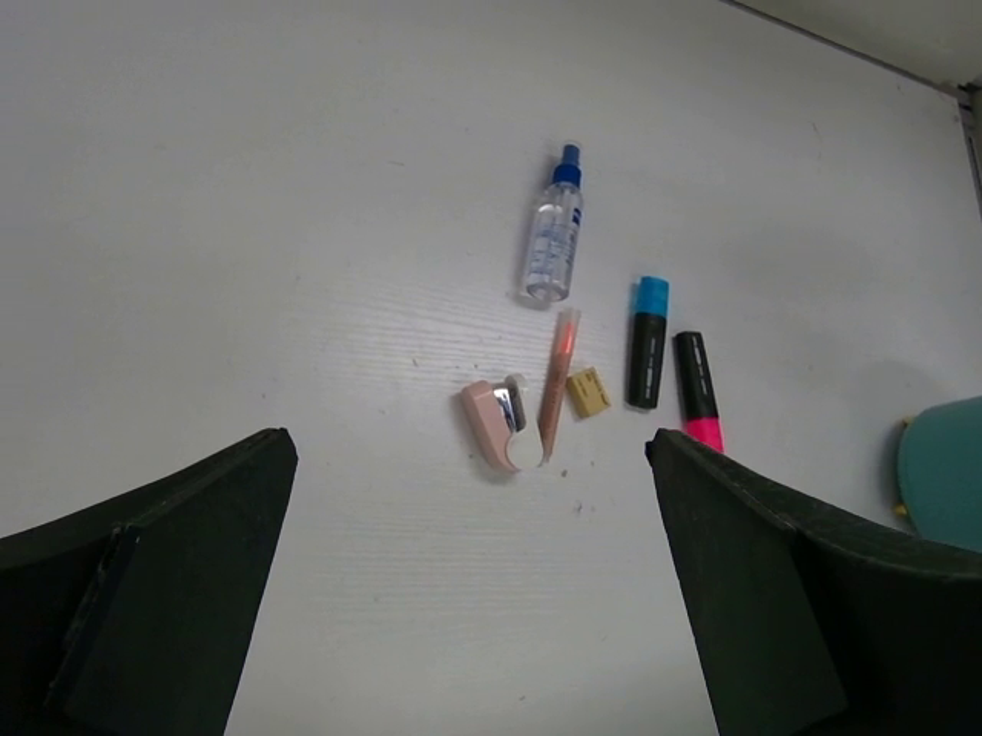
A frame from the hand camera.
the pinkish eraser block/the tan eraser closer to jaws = pinkish eraser block
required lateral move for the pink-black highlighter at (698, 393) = right
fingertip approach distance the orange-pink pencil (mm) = 194
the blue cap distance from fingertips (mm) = 357
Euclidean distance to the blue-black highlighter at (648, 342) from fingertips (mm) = 337
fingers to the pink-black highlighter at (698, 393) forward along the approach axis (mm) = 204
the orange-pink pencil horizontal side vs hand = right
